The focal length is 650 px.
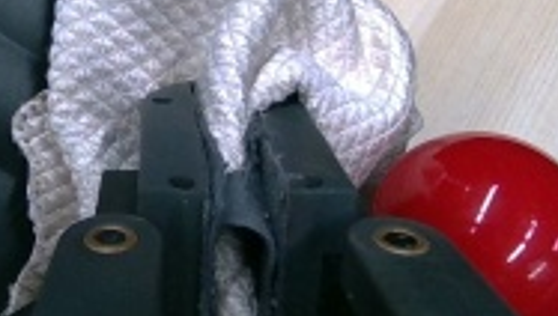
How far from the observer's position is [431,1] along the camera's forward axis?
0.28m

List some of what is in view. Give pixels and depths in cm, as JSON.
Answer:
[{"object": "red ball", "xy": [493, 225], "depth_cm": 7.6}, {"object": "white quilted cloth", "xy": [231, 1], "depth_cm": 10.1}]

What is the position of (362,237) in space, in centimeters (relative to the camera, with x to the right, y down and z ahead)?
(0.9, 0.8, 7.4)

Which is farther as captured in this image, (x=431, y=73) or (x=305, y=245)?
(x=431, y=73)

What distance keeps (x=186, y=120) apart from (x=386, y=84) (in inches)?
1.38

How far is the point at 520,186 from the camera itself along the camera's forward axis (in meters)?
0.08

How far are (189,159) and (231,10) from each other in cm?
2.9

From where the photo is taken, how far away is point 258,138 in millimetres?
95

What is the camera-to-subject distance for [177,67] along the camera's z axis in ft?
0.35

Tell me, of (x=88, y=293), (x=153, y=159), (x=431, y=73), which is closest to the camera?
(x=88, y=293)

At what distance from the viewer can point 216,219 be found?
0.282ft

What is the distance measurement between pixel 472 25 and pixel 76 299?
0.833ft

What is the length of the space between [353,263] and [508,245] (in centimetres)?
1.6

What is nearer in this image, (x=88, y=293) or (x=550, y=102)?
(x=88, y=293)

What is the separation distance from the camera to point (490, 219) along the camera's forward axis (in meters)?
0.08

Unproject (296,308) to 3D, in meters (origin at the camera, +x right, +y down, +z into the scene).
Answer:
(0.002, 0.019, 0.084)

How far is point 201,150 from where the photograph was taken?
0.282ft

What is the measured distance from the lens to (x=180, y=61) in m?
0.11
